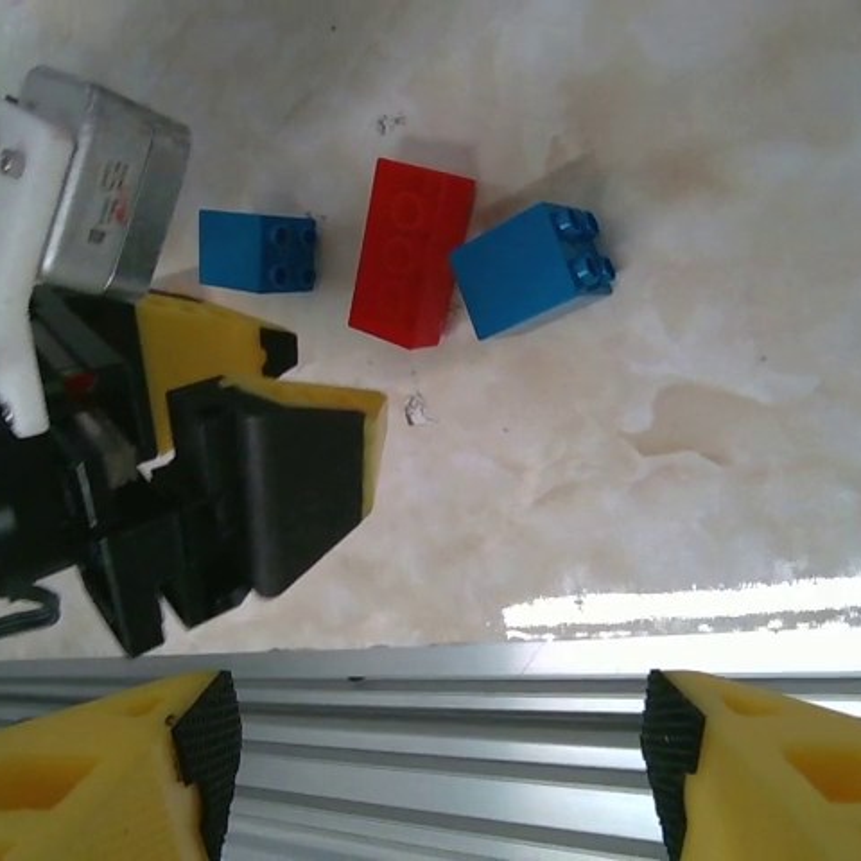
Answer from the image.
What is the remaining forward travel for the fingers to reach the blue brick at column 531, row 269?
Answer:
15.3 centimetres
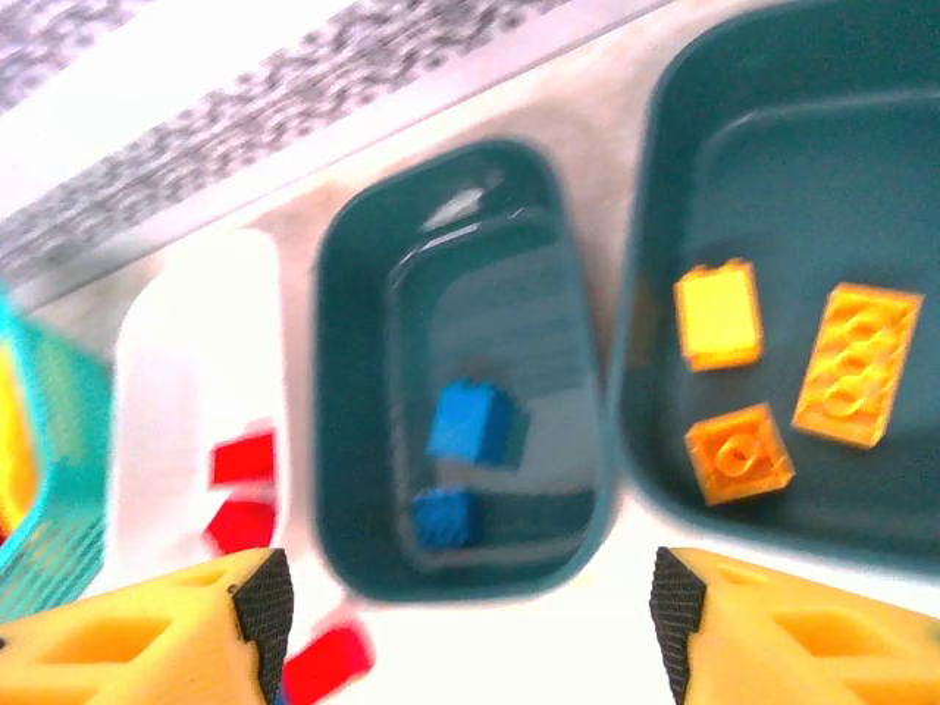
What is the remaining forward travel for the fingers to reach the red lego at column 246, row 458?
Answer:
26.6 centimetres
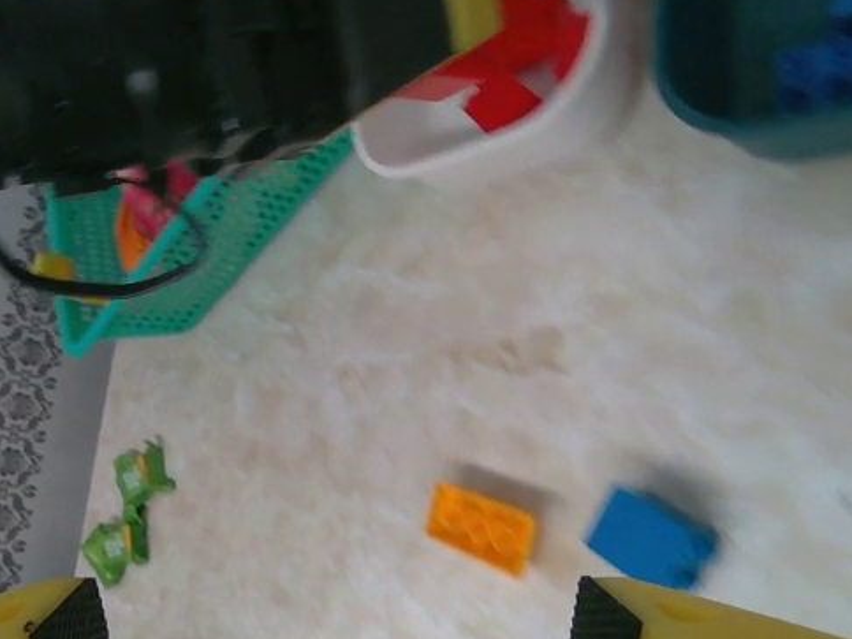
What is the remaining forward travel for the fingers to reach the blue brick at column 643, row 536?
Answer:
16.2 centimetres
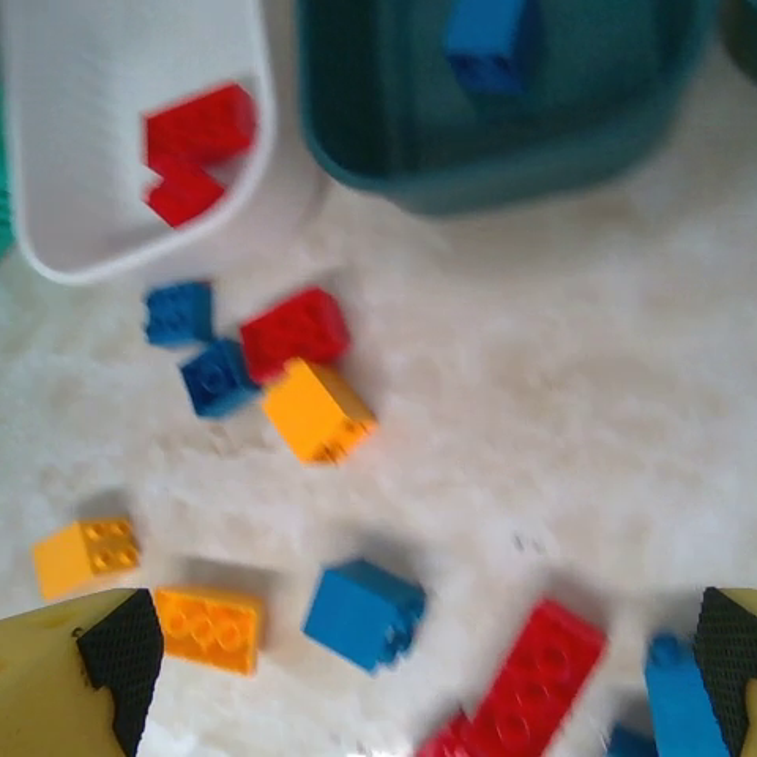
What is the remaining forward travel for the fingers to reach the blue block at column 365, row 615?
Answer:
12.5 centimetres
